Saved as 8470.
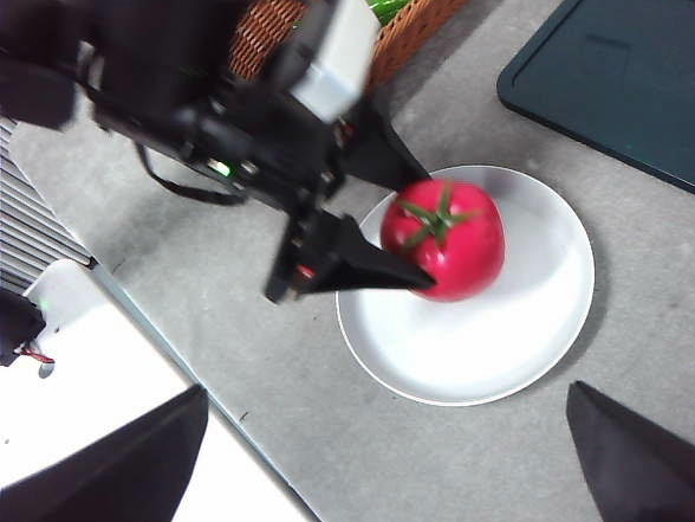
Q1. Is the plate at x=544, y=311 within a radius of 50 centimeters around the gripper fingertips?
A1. Yes

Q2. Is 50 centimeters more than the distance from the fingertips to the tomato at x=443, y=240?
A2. Yes

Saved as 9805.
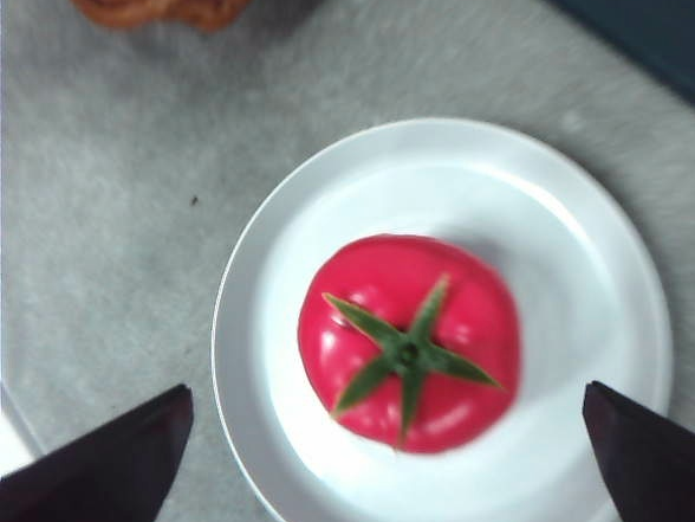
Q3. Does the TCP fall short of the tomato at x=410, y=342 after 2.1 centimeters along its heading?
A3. Yes

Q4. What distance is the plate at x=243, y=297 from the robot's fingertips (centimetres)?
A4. 14.3 centimeters

